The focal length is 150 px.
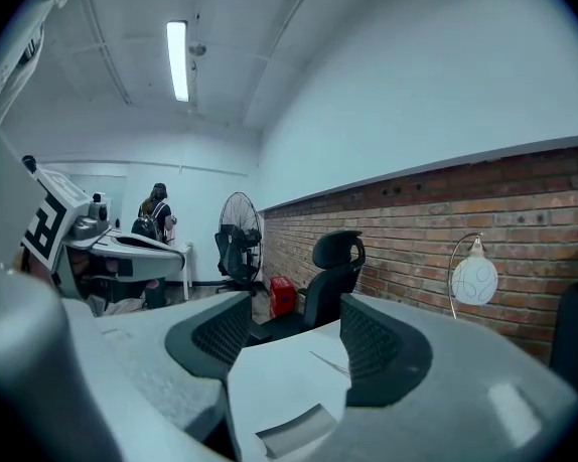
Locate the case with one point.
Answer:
[296, 430]

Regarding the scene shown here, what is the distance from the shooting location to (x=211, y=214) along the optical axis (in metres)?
2.543

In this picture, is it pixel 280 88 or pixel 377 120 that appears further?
pixel 280 88

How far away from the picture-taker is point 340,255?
677mm

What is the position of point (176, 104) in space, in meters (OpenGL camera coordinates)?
(-2.150, 2.309, -1.961)

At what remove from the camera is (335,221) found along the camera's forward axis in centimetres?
114.0

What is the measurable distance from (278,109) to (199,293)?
3209 mm

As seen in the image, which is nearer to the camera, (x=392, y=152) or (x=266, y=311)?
(x=392, y=152)

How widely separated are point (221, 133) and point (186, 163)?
85.4 centimetres

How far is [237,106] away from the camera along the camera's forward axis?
2122 millimetres

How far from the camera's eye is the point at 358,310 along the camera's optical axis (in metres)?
0.074

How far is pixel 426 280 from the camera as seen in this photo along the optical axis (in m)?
0.553

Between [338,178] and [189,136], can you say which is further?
[189,136]

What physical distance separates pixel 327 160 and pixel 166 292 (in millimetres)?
2926

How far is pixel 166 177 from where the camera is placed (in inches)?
85.41

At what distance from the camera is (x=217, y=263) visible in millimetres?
2619

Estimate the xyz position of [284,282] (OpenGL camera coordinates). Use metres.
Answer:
(-0.054, -0.584, -1.711)

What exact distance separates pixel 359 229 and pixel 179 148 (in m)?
3.086
